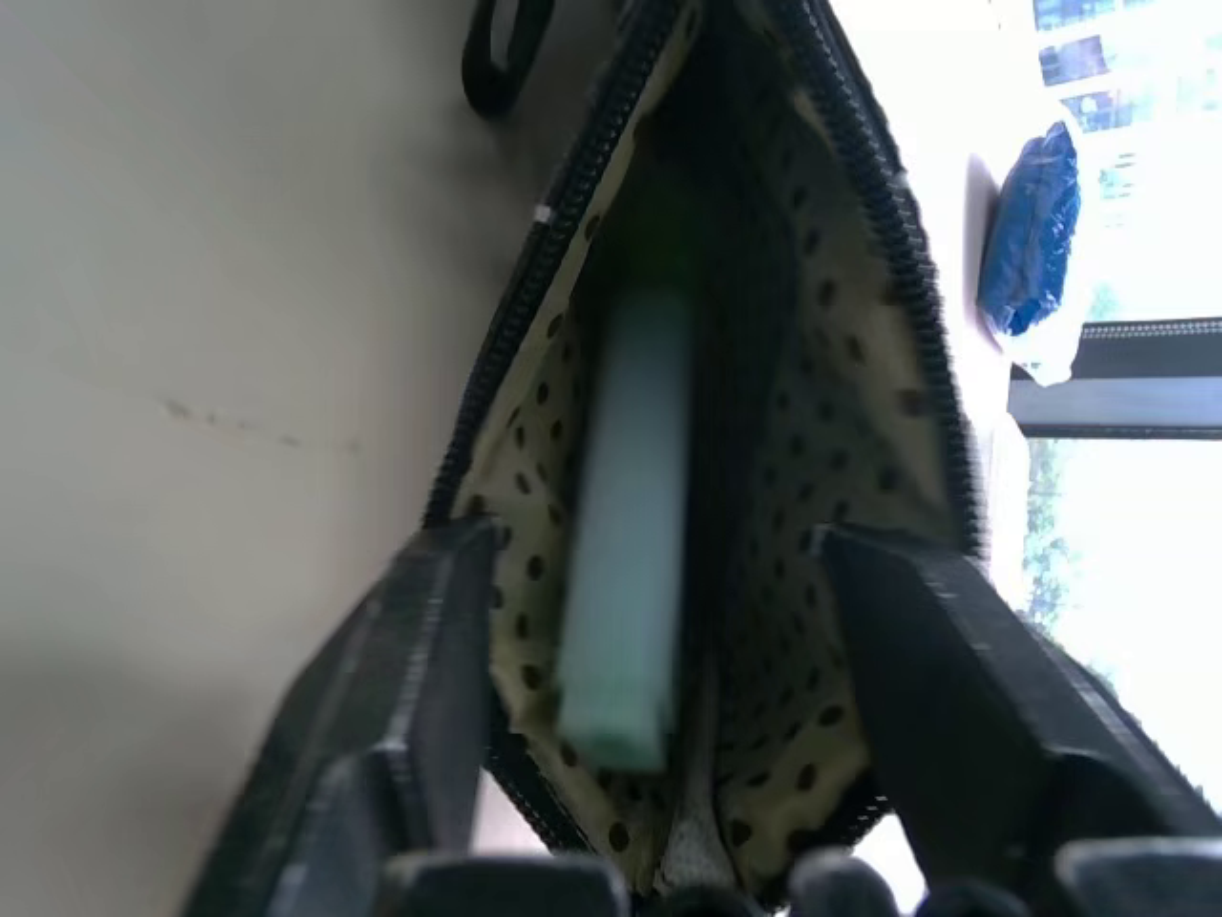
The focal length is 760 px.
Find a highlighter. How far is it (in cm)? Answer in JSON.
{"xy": [642, 419], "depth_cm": 13.1}
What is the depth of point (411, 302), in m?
0.120
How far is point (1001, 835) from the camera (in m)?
0.064
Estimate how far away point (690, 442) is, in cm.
13.5
